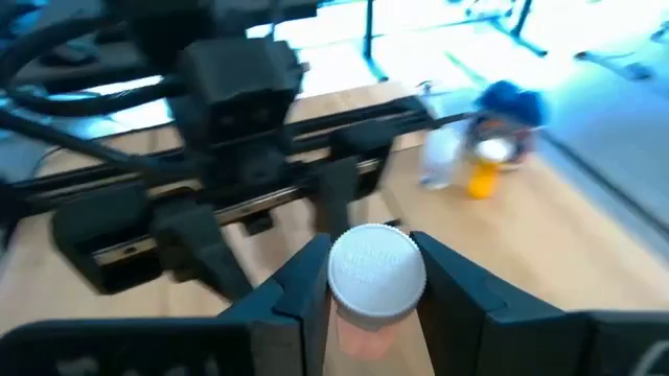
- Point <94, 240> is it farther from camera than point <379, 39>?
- No
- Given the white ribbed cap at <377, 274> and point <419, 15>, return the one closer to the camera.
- The white ribbed cap at <377, 274>
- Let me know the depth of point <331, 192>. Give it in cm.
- 18.3 cm
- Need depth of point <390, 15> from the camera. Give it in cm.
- 334.5 cm
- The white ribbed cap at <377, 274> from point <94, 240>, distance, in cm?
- 13.5 cm
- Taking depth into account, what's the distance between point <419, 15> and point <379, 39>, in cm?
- 68.5 cm
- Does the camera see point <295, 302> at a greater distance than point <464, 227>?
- No
